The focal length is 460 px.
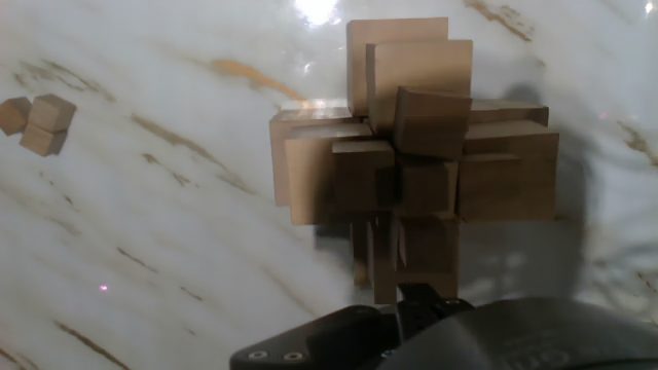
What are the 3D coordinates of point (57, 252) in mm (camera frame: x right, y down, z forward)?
(-228, 54, 383)

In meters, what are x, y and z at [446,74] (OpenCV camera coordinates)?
(0.057, -0.058, 0.239)

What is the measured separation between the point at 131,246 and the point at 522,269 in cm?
32.6

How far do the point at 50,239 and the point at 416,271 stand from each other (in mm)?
309

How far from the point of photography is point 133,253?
15.11 inches

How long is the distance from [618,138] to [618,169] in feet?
0.082

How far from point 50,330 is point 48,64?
22.6 centimetres

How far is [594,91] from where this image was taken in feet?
1.148

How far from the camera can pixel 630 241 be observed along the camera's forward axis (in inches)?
15.21

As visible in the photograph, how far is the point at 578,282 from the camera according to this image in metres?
0.396

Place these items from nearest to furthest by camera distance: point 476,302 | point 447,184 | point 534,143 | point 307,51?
point 447,184, point 534,143, point 307,51, point 476,302

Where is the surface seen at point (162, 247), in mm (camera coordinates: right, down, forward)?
(-142, 49, 382)

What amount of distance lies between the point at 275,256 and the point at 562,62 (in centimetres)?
26.8

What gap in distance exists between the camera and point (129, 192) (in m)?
0.369

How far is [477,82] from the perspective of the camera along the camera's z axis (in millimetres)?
348

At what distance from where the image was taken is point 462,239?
384 millimetres

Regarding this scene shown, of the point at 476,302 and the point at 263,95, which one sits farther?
the point at 476,302

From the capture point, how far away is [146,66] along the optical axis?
34.2 centimetres

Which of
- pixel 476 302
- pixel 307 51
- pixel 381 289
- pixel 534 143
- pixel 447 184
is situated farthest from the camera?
pixel 476 302

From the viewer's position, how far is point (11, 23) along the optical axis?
0.333 metres

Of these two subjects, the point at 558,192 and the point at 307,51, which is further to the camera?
the point at 558,192

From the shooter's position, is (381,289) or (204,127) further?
(204,127)

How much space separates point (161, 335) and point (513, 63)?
363 millimetres
